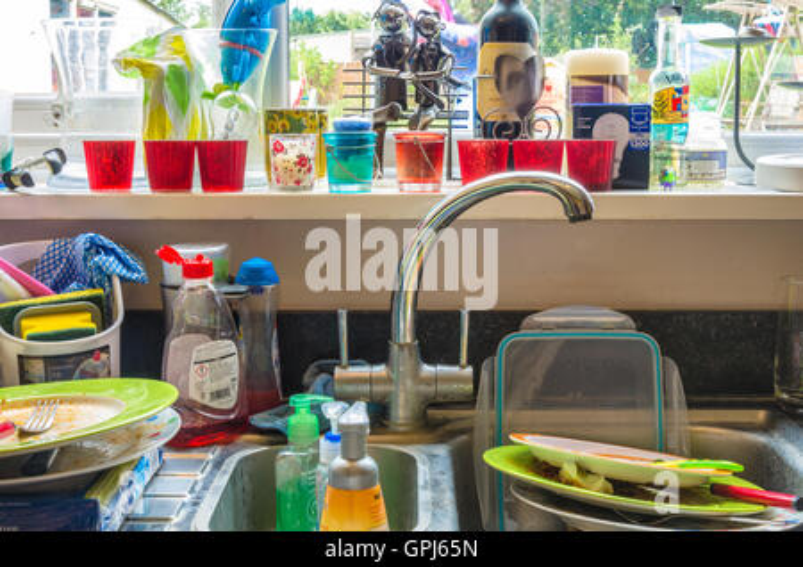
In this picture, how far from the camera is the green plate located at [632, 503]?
1.19 m.

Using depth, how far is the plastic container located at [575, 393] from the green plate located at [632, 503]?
0.19 m.

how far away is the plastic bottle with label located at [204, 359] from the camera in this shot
1.29 m.

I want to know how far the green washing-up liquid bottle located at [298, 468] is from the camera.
1.21 m.

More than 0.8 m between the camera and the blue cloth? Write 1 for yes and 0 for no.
1

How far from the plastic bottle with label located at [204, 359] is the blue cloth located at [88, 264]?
0.16 m.

